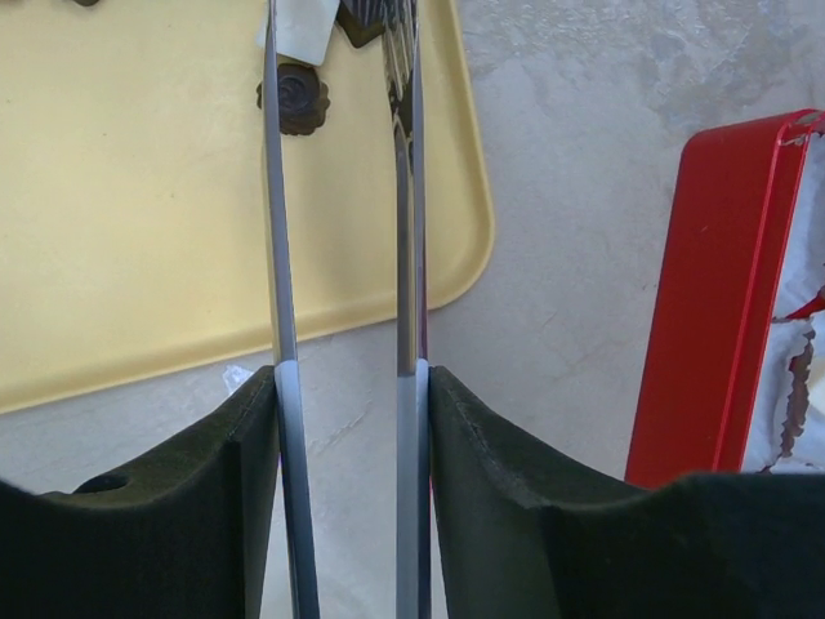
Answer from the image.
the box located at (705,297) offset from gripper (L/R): right: 6 inches
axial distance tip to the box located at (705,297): 3 inches
